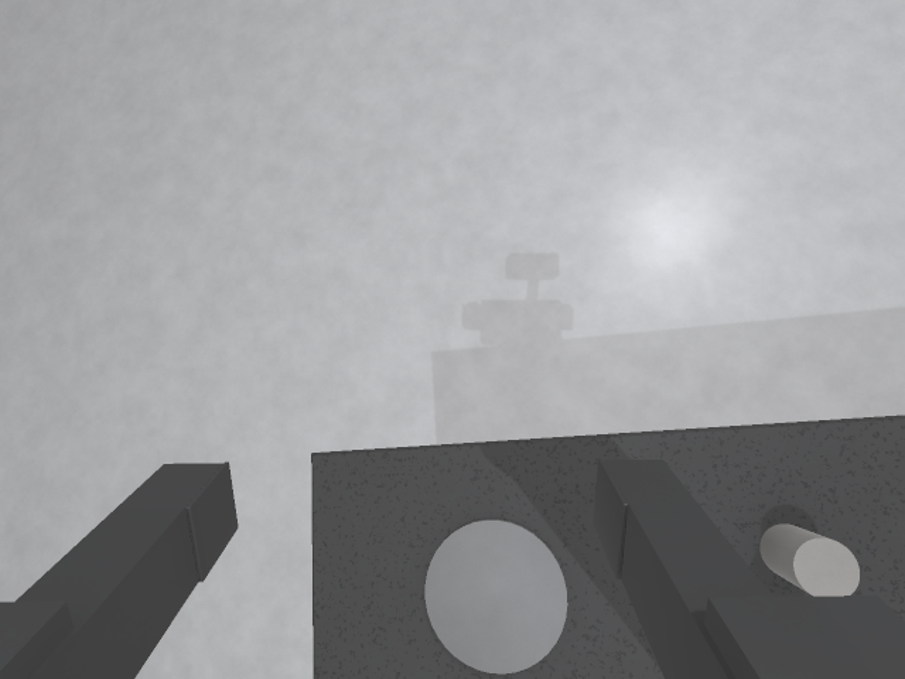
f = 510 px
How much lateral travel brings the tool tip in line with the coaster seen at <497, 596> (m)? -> 0.035 m right
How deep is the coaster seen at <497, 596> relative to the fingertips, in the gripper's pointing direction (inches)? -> 5.6 in
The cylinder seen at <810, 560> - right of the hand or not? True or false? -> true
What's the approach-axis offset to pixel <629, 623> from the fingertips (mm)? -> 128 mm
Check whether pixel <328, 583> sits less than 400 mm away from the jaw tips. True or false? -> true
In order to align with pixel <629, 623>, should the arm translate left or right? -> right
